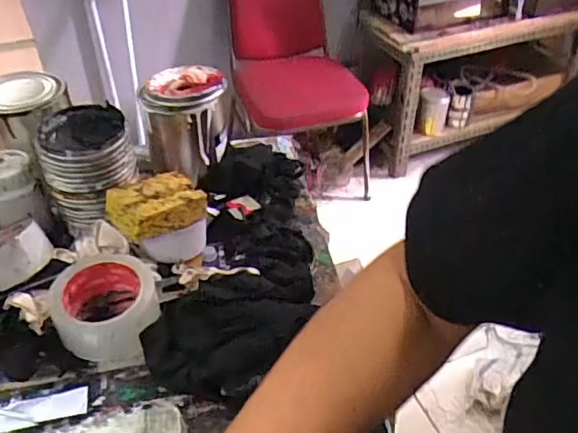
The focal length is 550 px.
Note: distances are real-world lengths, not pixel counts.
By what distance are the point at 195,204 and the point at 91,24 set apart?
1505 millimetres

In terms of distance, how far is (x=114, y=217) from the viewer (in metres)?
0.624

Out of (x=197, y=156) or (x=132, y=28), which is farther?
(x=132, y=28)

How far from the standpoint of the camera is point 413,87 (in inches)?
80.73

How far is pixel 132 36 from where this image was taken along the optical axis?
2.067m

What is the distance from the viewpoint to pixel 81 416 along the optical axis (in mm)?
525

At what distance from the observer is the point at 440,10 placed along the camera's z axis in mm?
2004

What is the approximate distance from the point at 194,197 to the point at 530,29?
1.945 m

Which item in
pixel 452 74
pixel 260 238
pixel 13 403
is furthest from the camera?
pixel 452 74

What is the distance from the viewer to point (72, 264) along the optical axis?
1.964 ft

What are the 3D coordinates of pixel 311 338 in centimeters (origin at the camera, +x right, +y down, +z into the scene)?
(1.5, 8.5, 38.0)

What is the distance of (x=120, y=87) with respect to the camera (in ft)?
7.026

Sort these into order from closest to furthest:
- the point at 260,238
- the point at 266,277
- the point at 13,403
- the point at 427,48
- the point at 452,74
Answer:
the point at 13,403 → the point at 266,277 → the point at 260,238 → the point at 427,48 → the point at 452,74

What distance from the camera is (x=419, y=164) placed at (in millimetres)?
2249

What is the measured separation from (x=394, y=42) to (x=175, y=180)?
154.5 centimetres

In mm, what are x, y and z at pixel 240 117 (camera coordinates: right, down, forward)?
(-181, -373, 2058)

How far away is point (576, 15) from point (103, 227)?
7.422 feet

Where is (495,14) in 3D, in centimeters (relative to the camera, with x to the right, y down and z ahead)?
(80.1, -78.5, 210.0)

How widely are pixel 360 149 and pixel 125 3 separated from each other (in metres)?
1.071

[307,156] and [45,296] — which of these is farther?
[307,156]

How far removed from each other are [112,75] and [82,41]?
0.174 metres

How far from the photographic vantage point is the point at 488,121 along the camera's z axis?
2365 millimetres

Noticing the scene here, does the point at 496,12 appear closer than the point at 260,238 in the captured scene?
No
